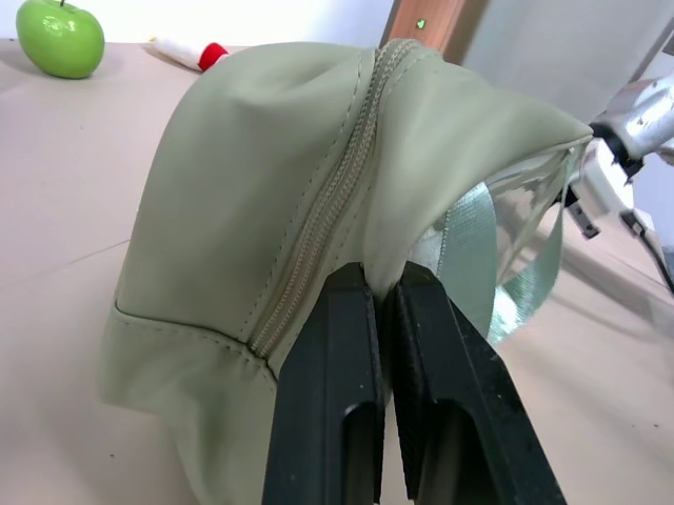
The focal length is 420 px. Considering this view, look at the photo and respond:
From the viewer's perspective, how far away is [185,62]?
561 mm

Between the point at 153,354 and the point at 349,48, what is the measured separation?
11.0 cm

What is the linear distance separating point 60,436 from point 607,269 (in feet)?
1.72

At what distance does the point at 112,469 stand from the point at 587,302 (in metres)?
0.40

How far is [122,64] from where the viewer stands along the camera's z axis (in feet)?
1.66

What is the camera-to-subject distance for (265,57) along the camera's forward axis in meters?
0.12

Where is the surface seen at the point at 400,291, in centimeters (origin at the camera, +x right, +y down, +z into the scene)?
(1.1, 0.7, 7.7)

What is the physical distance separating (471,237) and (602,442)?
0.746 feet

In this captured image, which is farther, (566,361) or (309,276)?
(566,361)

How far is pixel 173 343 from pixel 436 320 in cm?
9.2

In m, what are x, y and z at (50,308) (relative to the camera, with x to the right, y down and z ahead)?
(-0.146, 0.028, 0.207)

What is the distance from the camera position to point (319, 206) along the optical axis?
108mm

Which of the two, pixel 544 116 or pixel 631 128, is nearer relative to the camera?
pixel 544 116

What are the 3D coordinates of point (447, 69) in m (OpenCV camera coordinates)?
(0.028, -0.048, 0.107)

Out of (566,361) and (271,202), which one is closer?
(271,202)

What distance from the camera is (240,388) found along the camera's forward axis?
12.4 cm

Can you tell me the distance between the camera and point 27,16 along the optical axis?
38.6 cm

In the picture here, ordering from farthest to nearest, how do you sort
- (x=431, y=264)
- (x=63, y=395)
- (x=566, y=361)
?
(x=566, y=361) > (x=63, y=395) > (x=431, y=264)

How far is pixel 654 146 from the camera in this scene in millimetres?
359

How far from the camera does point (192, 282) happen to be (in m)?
0.12

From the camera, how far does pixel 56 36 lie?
1.293 feet

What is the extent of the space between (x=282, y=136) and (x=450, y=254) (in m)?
0.05

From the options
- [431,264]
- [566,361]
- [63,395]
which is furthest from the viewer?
[566,361]
